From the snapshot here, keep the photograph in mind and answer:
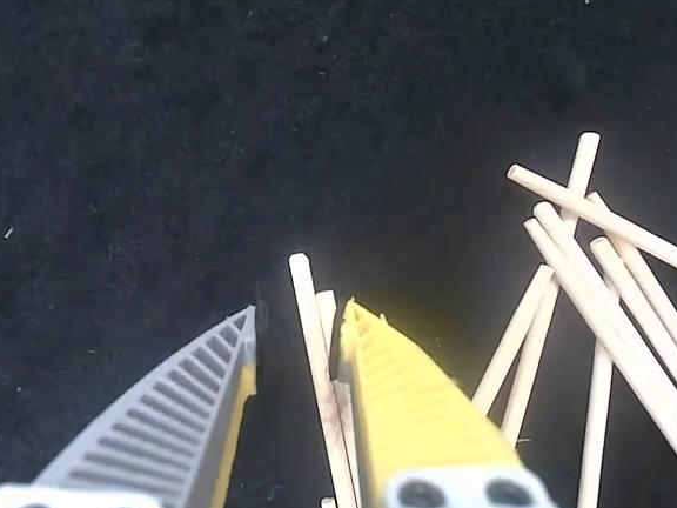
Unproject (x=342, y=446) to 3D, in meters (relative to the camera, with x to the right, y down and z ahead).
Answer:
(0.001, 0.058, 0.163)

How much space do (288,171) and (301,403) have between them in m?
0.07

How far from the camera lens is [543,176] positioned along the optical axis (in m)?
0.17

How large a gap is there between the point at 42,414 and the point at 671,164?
20.9 centimetres

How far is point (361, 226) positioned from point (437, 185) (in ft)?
0.09

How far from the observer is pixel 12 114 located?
5.77 inches

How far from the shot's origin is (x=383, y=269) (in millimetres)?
165

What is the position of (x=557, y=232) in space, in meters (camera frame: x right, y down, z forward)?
(0.069, -0.007, 0.172)

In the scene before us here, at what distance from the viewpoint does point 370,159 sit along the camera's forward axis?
16.3cm

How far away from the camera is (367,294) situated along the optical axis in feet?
0.54

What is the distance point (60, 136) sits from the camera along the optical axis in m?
0.15

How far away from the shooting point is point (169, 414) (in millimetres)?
94

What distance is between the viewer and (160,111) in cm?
15.3

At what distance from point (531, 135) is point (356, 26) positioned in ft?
0.21

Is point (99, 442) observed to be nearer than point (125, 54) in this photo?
Yes

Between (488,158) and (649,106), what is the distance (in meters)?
0.06

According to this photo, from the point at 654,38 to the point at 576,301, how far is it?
0.09 metres

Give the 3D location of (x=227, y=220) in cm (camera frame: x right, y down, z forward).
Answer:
(-3.3, -1.0, 15.6)

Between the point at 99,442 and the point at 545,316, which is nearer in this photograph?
the point at 99,442

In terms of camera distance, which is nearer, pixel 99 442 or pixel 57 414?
pixel 99 442

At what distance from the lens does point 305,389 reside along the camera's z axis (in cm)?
16.2
